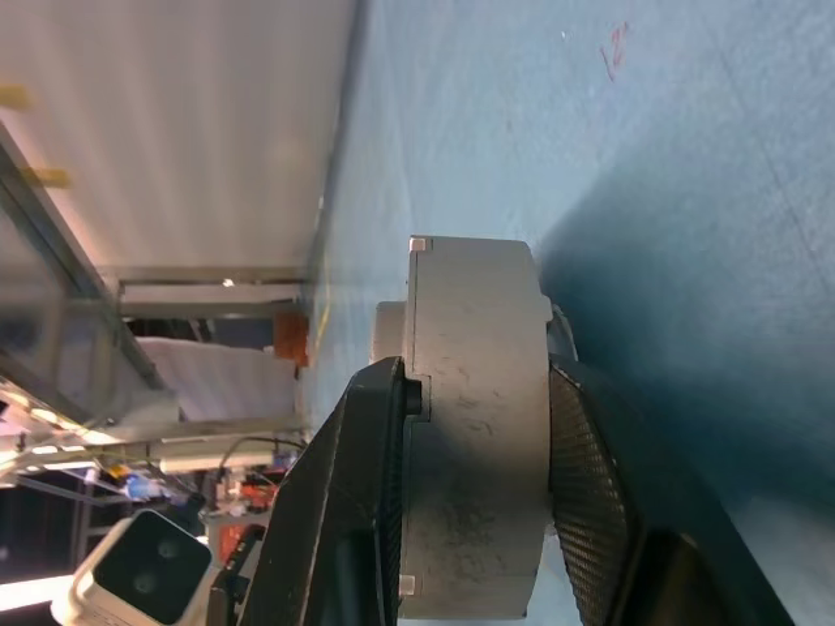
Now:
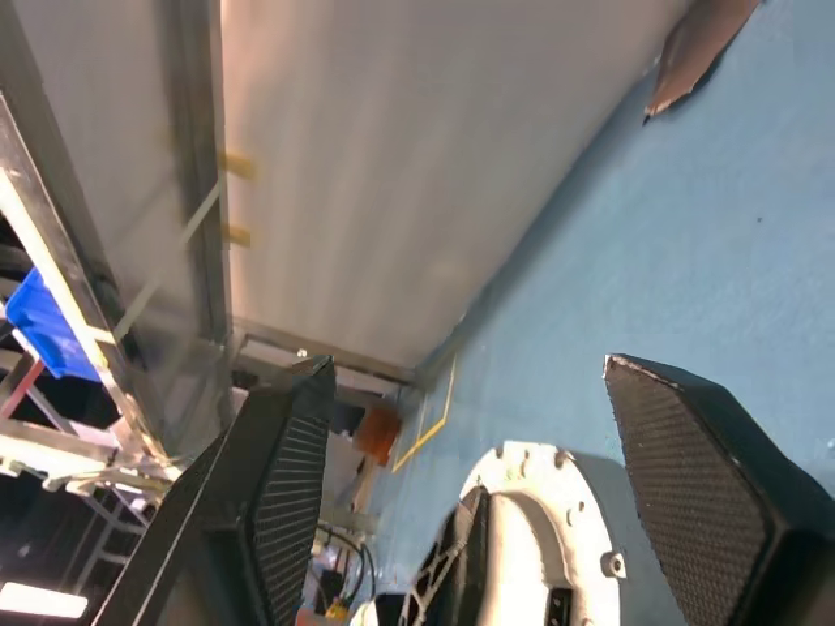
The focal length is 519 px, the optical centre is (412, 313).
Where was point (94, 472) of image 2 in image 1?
[7, 462]
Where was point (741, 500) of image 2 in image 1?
on the gripper
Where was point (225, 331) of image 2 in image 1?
[94, 285]
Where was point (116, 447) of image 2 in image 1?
[22, 433]
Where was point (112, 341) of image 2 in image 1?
out of view
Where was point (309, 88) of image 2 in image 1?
out of view
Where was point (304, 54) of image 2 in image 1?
out of view
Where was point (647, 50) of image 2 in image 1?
out of view
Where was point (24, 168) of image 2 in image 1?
out of view
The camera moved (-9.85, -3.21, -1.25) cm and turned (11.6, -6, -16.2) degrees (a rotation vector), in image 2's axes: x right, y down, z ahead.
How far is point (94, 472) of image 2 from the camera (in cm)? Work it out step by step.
Match in image 1: (7, 462)
Lens distortion: small
Without the rotation = (7, 462) rotated by (-11.6, 6, 16.2) degrees = (30, 452)
Disparity in x = 30 - 94 = -64 px
Pixels from centre = 30 - 412 = -382 px
Depth = (focal length * move right - pixels from centre * move ahead) / disparity = (519 * (-9.85) - (-382) * (-1.25)) / (-64) = (-5112.15 - 477.5) / (-64) = -5589.65 / (-64) = 87.3 cm
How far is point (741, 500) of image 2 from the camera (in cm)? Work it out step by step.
Match in image 1: it moves with the camera, so can't triangulate
Depth ≈ 6.3 cm
